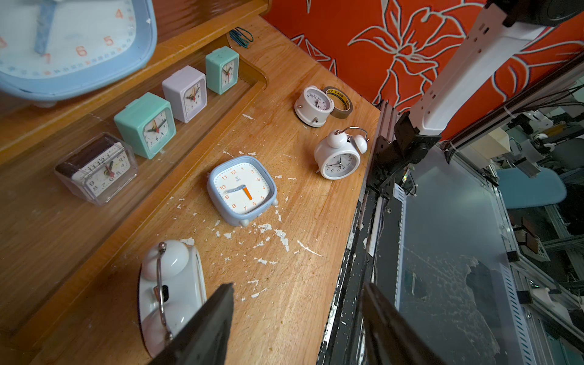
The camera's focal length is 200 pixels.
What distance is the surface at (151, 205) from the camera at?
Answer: 259 mm.
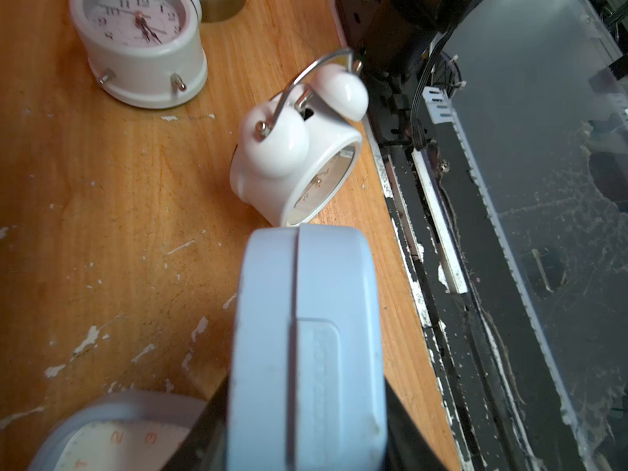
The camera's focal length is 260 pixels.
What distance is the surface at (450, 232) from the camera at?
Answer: 267 mm.
